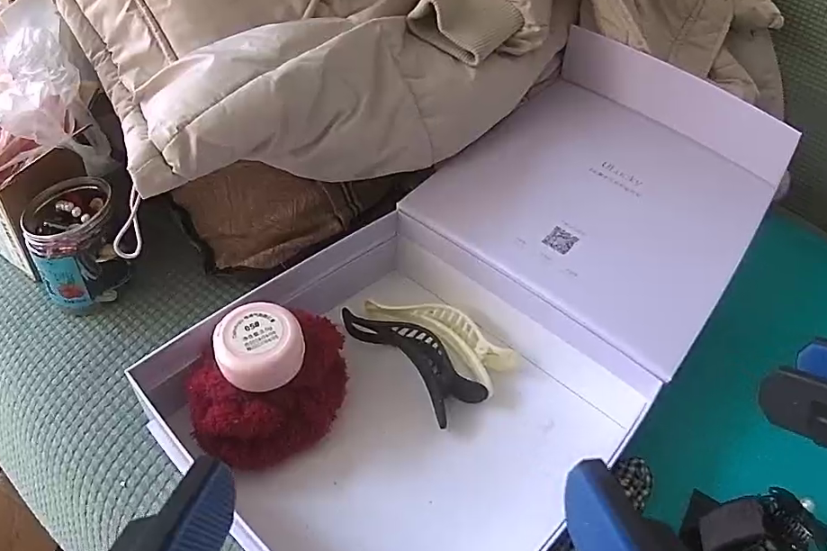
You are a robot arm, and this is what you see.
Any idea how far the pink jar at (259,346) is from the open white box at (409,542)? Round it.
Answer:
approximately 13 centimetres
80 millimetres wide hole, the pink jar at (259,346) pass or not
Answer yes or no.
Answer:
yes
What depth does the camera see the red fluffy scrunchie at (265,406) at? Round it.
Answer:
approximately 29 centimetres
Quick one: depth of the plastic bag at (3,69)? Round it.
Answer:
approximately 32 centimetres
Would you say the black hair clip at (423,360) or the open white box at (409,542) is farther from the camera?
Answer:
the black hair clip
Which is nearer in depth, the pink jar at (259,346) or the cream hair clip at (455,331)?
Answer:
the pink jar
